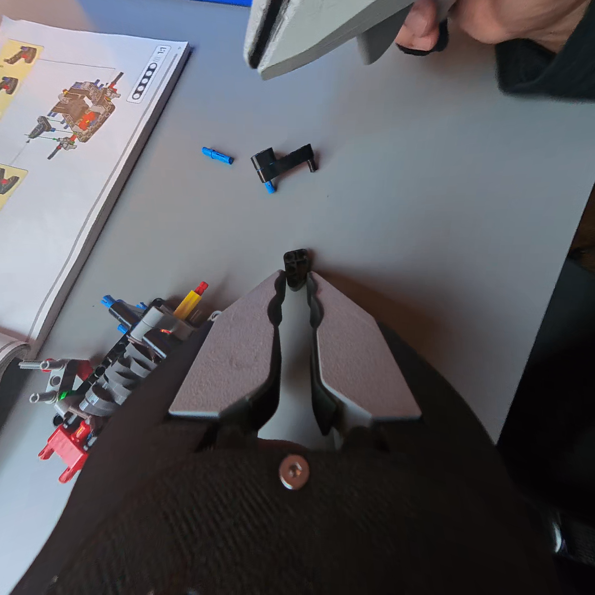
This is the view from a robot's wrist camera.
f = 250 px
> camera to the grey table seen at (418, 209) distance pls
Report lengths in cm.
15.8 cm
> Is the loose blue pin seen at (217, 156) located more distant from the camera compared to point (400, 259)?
Yes
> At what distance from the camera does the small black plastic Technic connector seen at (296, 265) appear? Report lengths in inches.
5.9 in
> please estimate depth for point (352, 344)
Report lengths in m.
0.085 m
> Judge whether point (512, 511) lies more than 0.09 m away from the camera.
No
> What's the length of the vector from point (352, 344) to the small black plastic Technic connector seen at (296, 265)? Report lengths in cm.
7.5 cm
